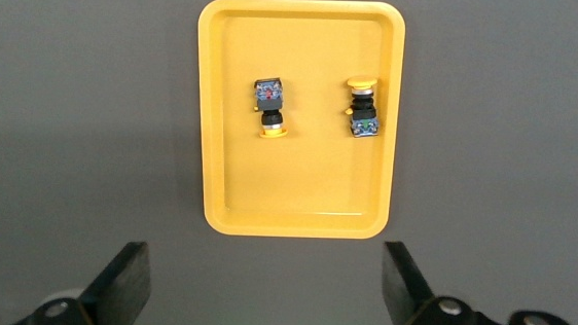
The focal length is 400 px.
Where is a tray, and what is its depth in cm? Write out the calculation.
Position in the image: (302, 196)
Edge pixels: (294, 237), (302, 0)
Span in the image = √((302 − 294)² + (237 − 0)²) = 237 px
True span ≈ 33.1 cm
Distance from the camera = focal length × true span / span in the image = 400 × 33.1 / 237 = 55.9 cm
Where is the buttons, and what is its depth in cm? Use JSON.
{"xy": [269, 109], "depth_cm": 52.9}
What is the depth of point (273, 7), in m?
0.505
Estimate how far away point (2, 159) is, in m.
0.596
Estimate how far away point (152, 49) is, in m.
0.549
